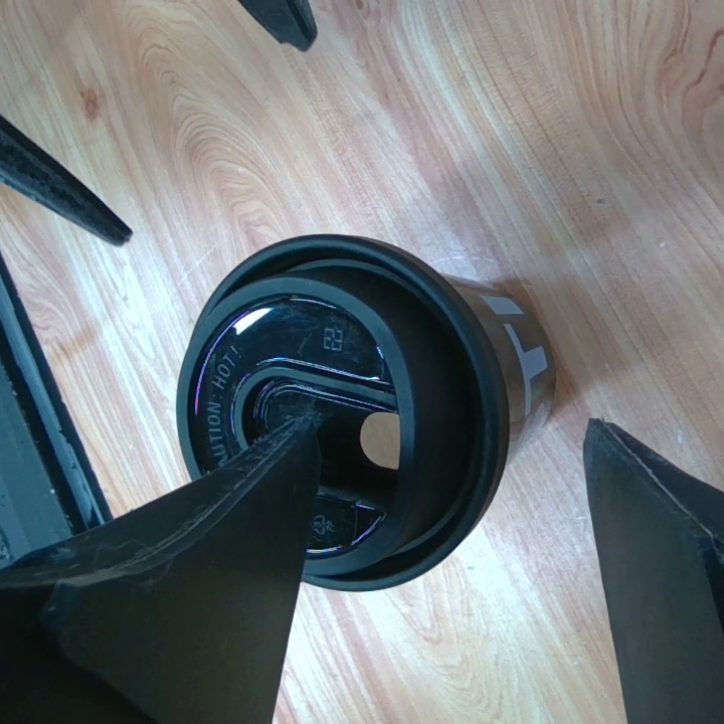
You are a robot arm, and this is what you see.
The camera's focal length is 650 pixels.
Distance from the jaw tips to the takeout coffee at column 301, row 355 along the approach axis, in m?
Answer: 0.013 metres.
Identify whether the takeout coffee at column 301, row 355 is left or right of the gripper in the image.
[A] right [B] left
Answer: [B] left
